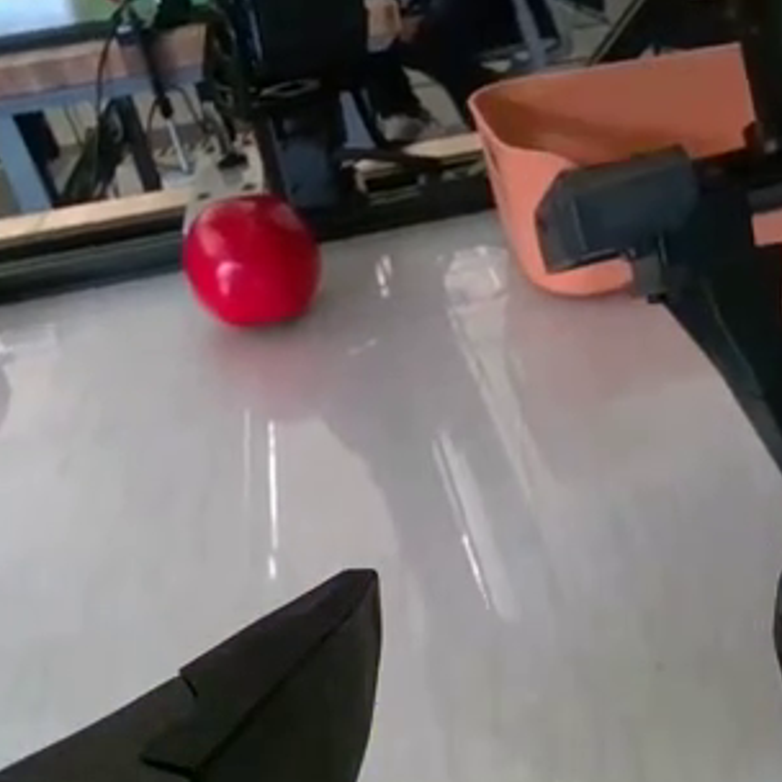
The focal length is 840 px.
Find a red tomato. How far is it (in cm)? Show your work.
Pixel: (253, 250)
Endpoints: (185, 272), (317, 250)
Size in the image = √((317 − 185)² + (272 − 250)²) = 134 px
True size ≈ 6.6 cm
Depth = focal length × true size / size in the image = 840 × 6.6 / 134 = 41.4 cm
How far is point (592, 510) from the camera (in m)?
0.29
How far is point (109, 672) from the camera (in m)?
0.26
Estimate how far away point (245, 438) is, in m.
0.35
